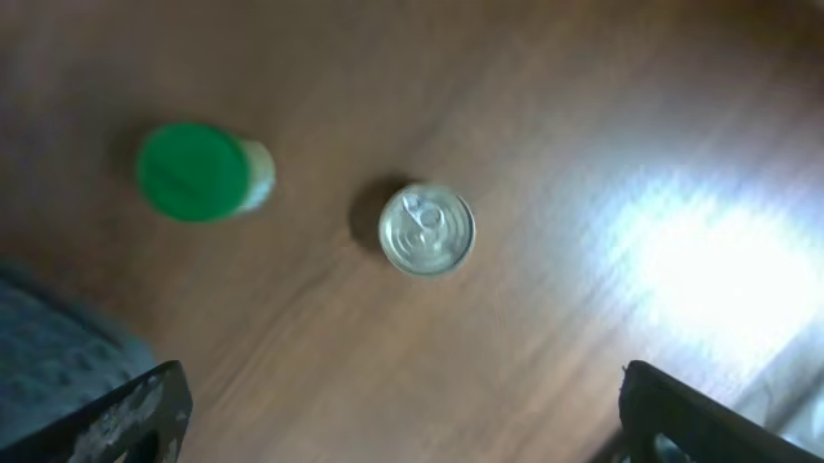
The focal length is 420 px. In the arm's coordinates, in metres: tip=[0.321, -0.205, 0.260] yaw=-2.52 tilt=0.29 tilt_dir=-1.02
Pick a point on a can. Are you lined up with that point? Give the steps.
Can: at (428, 220)
Spot straight below the gripper: (403, 230)
Error right in the picture ≈ 0.019 m
Error up in the picture ≈ 0.008 m
Picture right, in the arm's axes = (cos(yaw), sin(yaw)) = (cos(-2.52), sin(-2.52)) = (-0.813, -0.582)
Picture up, in the arm's axes = (-sin(yaw), cos(yaw)) = (0.582, -0.813)
Move = error right × picture right + error up × picture up = 0.019 × (-0.813, -0.582) + 0.008 × (0.582, -0.813) = (-0.011, -0.018) m
Goal = tip + move = (0.321, -0.205) + (-0.011, -0.018) = (0.310, -0.223) m
Distance to move = √((-0.011)² + (-0.018)²) = 0.021 m
Lined up (within 0.02 m)? 0.021 ≥ 0.02, so no
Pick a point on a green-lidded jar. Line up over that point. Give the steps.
Green-lidded jar: at (204, 169)
Spot straight below the gripper: (403, 230)
Error right in the picture ≈ -0.132 m
Error up in the picture ≈ 0.048 m
Picture right, in the arm's axes = (cos(yaw), sin(yaw)) = (cos(-2.52), sin(-2.52)) = (-0.813, -0.582)
Picture up, in the arm's axes = (-sin(yaw), cos(yaw)) = (0.582, -0.813)
Move = error right × picture right + error up × picture up = -0.132 × (-0.813, -0.582) + 0.048 × (0.582, -0.813) = (0.135, 0.038) m
Goal = tip + move = (0.321, -0.205) + (0.135, 0.038) = (0.456, -0.167) m
Distance to move = √(0.135² + 0.038²) = 0.140 m
Lined up already (within 0.02 m)? 0.140 ≥ 0.02, so no
